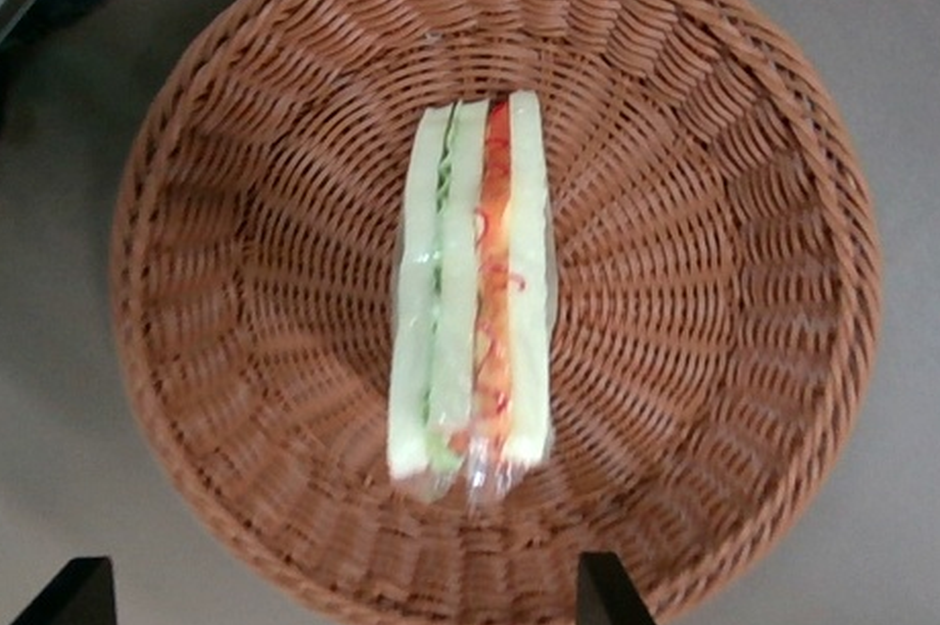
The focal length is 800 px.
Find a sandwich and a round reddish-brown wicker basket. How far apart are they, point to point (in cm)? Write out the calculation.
Sandwich: pixel (475, 309), depth ≈ 25.4 cm
Round reddish-brown wicker basket: pixel (689, 176), depth ≈ 31.8 cm
Offset in the image plane ≈ 10.3 cm
Depth offset = 31.8 - 25.4 = 6.4 cm
Straight-line distance = √(offset in the image plane² + depth offset²) = √(10.3² + 6.4²) = 12.1 cm
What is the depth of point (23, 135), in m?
0.361
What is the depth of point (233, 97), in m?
0.306
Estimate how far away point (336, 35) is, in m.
0.308
